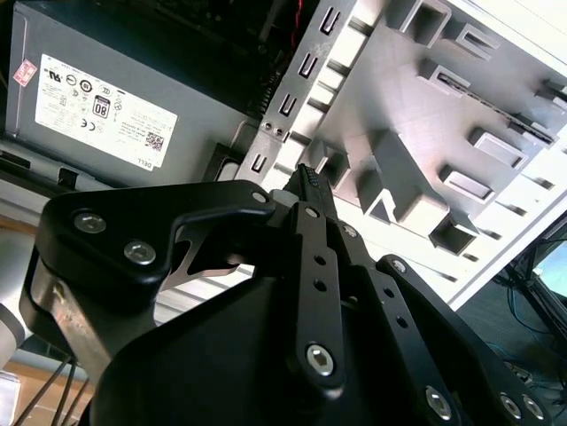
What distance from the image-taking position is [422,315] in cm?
10.5

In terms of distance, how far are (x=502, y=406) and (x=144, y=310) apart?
3.19 inches

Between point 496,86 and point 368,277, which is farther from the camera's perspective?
point 496,86

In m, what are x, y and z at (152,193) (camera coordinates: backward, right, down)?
(-0.096, -0.036, -0.005)

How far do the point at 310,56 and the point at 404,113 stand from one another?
0.21 metres

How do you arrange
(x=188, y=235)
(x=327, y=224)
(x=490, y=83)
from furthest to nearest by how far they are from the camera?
(x=490, y=83) → (x=327, y=224) → (x=188, y=235)

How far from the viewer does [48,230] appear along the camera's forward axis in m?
0.07

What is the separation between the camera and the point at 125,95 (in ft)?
0.65

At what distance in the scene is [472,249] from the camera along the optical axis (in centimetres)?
44.1

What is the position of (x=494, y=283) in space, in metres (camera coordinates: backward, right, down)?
(-1.493, 0.912, 0.315)

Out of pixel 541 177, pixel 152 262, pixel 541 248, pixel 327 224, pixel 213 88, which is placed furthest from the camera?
pixel 541 248

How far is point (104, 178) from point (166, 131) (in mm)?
56

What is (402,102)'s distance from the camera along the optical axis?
0.34 metres

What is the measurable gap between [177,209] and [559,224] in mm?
1398

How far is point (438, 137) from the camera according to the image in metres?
0.36

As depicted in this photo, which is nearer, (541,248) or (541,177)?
(541,177)

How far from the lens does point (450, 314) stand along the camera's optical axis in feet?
0.34

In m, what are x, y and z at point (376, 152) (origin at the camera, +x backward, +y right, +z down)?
(-0.363, 0.097, -0.060)

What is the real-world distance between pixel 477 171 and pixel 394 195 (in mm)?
159

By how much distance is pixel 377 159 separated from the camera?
0.35 meters

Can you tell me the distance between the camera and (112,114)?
0.20 metres

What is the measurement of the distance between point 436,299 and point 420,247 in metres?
0.36
